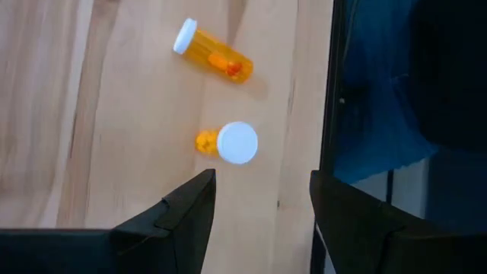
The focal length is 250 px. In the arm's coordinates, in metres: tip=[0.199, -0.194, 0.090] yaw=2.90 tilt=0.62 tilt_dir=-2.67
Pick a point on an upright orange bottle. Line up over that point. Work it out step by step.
Upright orange bottle: pixel (227, 142)
Going straight down, the gripper lands at: (193, 166)
Offset right in the image ~ 0.003 m
Offset up in the image ~ 0.019 m
Image right, in the arm's axes = (cos(yaw), sin(yaw)) = (cos(2.90), sin(2.90)) = (-0.971, 0.239)
Image up, in the arm's axes = (-sin(yaw), cos(yaw)) = (-0.239, -0.971)
Move = offset right * image right + offset up * image up = 0.003 * (-0.971, 0.239) + 0.019 * (-0.239, -0.971) = (-0.007, -0.018) m
Goal = tip + move = (0.199, -0.194) + (-0.007, -0.018) = (0.192, -0.212) m
Length of the move = sqrt((-0.007)**2 + (-0.018)**2) = 0.019 m
Lined up before the move (within 0.02 m)? 0.019 < 0.02, so yes
